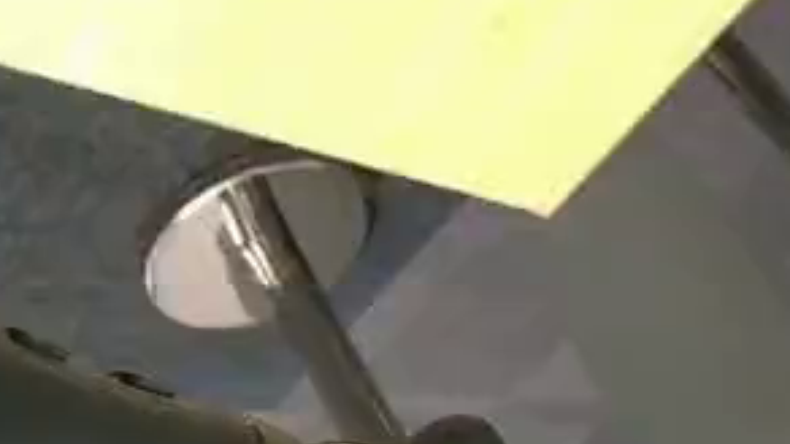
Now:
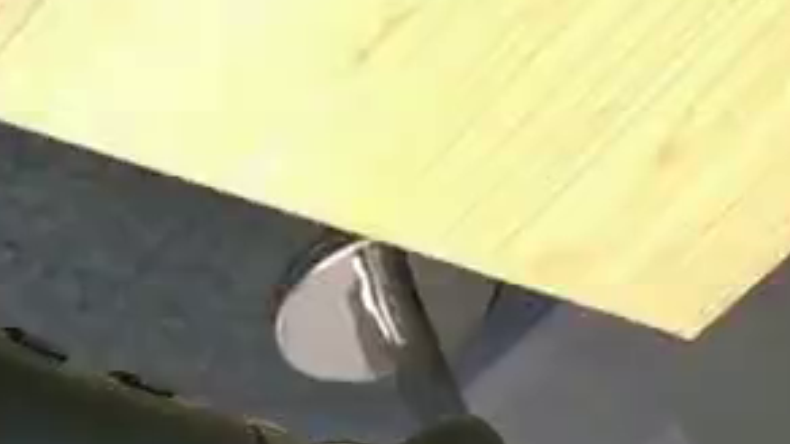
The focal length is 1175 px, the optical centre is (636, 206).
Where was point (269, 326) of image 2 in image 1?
[138, 276]
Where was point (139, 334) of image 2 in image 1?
[2, 296]
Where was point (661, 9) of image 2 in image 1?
out of view
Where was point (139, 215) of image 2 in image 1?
out of view
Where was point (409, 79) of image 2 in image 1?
out of view
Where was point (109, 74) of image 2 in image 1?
out of view
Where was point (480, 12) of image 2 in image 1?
out of view
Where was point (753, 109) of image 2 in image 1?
out of view
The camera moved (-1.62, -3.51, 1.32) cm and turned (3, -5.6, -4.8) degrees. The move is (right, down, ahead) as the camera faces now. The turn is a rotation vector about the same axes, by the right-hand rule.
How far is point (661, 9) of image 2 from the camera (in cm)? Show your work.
Match in image 1: out of view, so can't triangulate
Depth: about 44.5 cm
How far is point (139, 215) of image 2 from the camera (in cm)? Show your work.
Match in image 1: out of view, so can't triangulate
Depth: about 142.1 cm
